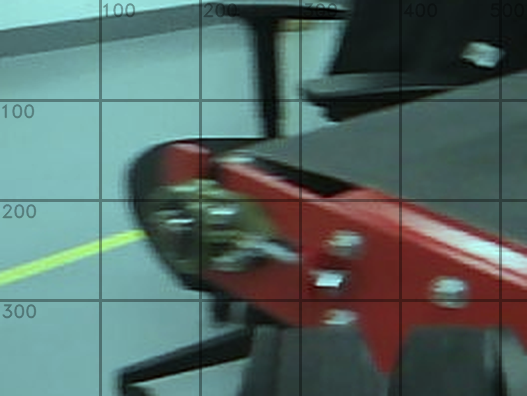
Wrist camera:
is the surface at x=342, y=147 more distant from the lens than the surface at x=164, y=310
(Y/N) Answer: N.
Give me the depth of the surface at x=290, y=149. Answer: Approximately 0.75 m.
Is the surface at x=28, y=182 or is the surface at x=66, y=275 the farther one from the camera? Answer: The surface at x=28, y=182.
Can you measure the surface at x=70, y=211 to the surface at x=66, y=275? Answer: Approximately 0.33 m.
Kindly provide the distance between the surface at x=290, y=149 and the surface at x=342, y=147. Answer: Approximately 0.04 m.
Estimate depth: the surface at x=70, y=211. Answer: Approximately 2.55 m.
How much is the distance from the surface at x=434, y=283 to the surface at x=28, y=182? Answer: Approximately 2.28 m.
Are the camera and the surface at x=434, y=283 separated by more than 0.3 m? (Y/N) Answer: Y.
